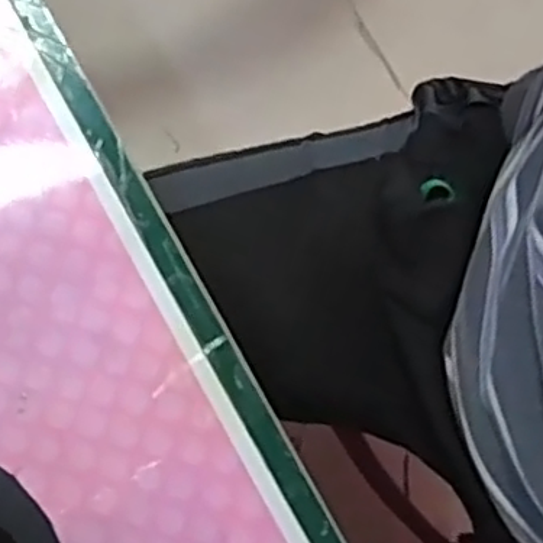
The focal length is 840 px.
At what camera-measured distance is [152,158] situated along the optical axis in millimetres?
1152

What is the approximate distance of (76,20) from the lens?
3.768ft

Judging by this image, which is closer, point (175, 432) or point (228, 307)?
point (175, 432)

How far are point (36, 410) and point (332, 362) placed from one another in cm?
20.6

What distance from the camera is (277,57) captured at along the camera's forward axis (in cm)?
120.4

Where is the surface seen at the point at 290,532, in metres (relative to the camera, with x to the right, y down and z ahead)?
(0.008, 0.119, 0.387)

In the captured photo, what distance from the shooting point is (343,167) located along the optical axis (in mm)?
537

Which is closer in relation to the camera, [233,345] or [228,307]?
[233,345]

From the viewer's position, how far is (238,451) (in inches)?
15.38

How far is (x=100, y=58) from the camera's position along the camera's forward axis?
1.157 meters

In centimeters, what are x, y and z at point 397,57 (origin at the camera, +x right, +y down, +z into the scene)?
(17.1, -29.6, 119.0)

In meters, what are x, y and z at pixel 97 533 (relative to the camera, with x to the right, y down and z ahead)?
(-0.079, 0.120, 0.376)

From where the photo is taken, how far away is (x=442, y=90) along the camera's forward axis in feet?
1.958

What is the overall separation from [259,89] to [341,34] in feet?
0.448

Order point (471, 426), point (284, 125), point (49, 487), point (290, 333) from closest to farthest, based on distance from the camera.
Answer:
1. point (49, 487)
2. point (471, 426)
3. point (290, 333)
4. point (284, 125)

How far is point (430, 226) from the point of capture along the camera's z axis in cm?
49.1

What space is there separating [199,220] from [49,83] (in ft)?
0.471

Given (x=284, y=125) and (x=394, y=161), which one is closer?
(x=394, y=161)

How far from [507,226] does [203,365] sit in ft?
0.542

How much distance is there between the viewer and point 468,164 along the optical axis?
1.644ft

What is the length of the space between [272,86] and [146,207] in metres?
0.834

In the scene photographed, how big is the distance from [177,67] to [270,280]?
2.438ft

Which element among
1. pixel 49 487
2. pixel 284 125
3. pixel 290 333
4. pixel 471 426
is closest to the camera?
pixel 49 487
